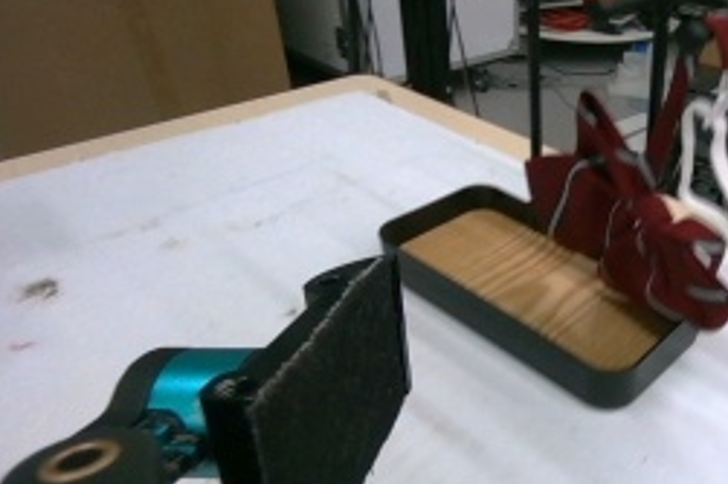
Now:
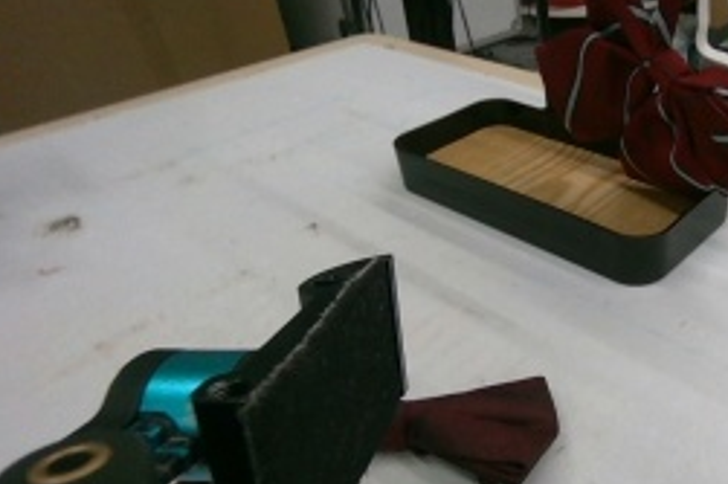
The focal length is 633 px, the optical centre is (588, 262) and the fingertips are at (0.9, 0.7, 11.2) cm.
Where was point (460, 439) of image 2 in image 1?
out of view
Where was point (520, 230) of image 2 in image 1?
[497, 336]
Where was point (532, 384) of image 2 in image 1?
out of view
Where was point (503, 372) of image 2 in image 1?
out of view
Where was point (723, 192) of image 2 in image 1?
[693, 325]
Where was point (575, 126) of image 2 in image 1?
[558, 236]
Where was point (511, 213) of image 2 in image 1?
[489, 322]
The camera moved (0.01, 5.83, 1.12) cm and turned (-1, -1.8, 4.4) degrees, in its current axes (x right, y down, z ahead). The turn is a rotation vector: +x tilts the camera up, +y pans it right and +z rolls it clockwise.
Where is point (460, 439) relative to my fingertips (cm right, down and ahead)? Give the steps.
Same point in image 1: out of view, so can't triangulate
Depth ≈ 21.4 cm
Right of the camera = (x - centre x) * depth / focal length = (460 - 588) * 21.4 / 633 = -4.3 cm
Down from the camera = (y - centre y) * depth / focal length = (439 - 262) * 21.4 / 633 = 6.0 cm
Offset = (right, down, depth) - fingertips = (-4.3, 6.0, 21.4) - (0.9, 0.7, 11.2) = (-5.2, 5.3, 10.2) cm
Would closing now pinch that exact spot? no
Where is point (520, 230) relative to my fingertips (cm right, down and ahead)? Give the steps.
Same point in image 1: (497, 336)
Lens distortion: small
Without the rotation = (497, 336) rotated by (1, 1.8, -4.4) degrees = (523, 331)
Shift in y = 331 - 230 = 101 px
Pixels from centre = 331 - 262 = 69 px
Depth = (focal length * move down - pixels from centre * move ahead) / shift = (633 * 5.83 - 69 * 1.12) / 101 = (3690.39 - 77.28) / 101 = 3613.11 / 101 = 35.8 cm
Right of the camera = (x - centre x) * depth / focal length = (520 - 588) * 35.8 / 633 = -3.8 cm
Down from the camera = (y - centre y) * depth / focal length = (230 - 262) * 35.8 / 633 = -1.8 cm
Offset = (right, down, depth) - fingertips = (-3.8, -1.8, 35.8) - (0.9, 0.7, 11.2) = (-4.7, -2.5, 24.6) cm
Would closing now pinch that exact spot? no
